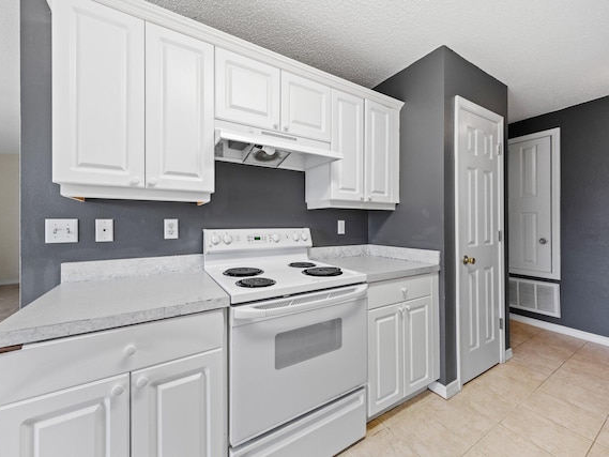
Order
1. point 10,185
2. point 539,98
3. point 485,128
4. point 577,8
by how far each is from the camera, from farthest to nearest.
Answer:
point 10,185
point 539,98
point 485,128
point 577,8

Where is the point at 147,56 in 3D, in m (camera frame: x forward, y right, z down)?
(1.27, -0.77, -0.84)

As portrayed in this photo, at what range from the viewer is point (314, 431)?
1.35 meters

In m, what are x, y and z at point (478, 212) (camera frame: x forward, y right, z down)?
(2.22, 1.39, -0.13)

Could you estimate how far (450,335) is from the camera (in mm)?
1997

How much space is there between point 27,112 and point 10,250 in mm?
6169

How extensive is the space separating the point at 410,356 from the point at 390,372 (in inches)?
7.9

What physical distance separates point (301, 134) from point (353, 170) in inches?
19.7

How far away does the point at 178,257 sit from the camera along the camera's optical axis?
159 centimetres

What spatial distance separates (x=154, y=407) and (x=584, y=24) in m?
3.19

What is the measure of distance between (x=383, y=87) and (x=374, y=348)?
85.4 inches

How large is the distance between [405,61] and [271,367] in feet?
7.78

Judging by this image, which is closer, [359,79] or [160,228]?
[160,228]

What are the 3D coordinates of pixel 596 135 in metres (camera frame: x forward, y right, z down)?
(2.86, 2.95, -0.95)

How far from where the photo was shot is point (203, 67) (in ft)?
4.62

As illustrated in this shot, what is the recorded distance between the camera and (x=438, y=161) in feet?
6.54

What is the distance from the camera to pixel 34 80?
1.23 metres

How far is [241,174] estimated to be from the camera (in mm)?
1862

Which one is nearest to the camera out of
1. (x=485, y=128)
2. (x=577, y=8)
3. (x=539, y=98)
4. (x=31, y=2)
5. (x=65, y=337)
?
(x=65, y=337)

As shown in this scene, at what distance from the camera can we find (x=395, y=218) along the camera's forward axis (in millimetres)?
2304

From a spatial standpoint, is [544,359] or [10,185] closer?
[544,359]

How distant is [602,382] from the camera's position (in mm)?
2151

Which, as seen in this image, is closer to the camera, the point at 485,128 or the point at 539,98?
the point at 485,128
